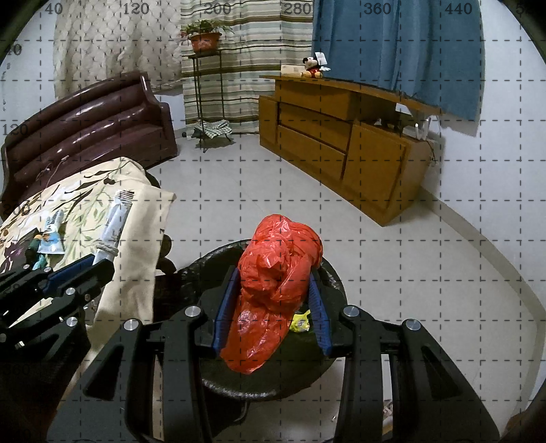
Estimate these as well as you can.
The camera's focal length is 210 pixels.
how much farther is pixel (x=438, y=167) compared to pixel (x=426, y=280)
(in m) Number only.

0.276

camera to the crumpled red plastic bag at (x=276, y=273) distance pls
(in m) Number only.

0.098

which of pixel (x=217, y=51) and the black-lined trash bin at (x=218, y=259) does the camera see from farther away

pixel (x=217, y=51)

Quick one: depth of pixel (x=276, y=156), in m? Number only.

1.738

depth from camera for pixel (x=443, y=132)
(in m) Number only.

0.937

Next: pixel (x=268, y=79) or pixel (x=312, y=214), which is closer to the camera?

pixel (x=312, y=214)

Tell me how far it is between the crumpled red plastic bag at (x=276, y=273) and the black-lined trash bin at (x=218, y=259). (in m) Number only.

0.254

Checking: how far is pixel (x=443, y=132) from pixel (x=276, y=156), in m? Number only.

1.336

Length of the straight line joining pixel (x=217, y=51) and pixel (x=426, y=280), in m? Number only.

2.281

